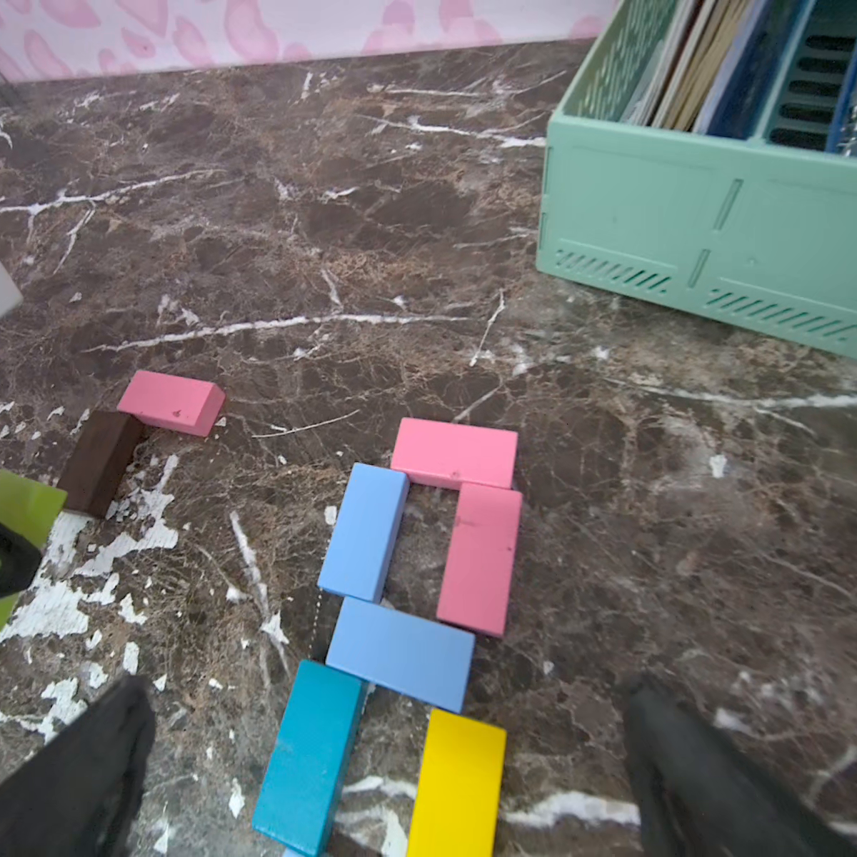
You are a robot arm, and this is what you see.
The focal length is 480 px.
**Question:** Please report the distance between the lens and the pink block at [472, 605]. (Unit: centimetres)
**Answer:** 20.9 cm

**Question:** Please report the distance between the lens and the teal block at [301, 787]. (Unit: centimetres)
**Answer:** 19.2 cm

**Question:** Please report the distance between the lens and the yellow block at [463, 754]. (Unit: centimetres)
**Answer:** 18.6 cm

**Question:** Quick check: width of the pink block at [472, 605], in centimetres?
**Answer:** 2.9 cm

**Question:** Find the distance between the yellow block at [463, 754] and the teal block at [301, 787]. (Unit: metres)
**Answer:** 0.066 m

